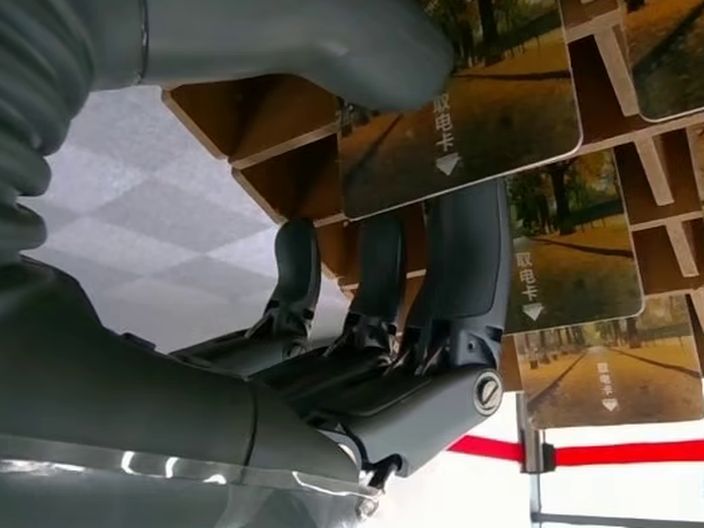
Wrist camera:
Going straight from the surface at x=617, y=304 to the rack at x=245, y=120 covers 10.6 cm.
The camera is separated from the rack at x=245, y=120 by 15.7 cm.
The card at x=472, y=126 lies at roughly 11.0 cm from the camera.
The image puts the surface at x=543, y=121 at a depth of 10.2 cm.
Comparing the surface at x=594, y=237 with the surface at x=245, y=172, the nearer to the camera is the surface at x=594, y=237.
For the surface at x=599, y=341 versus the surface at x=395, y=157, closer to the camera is the surface at x=395, y=157.
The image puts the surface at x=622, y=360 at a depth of 16.5 cm.
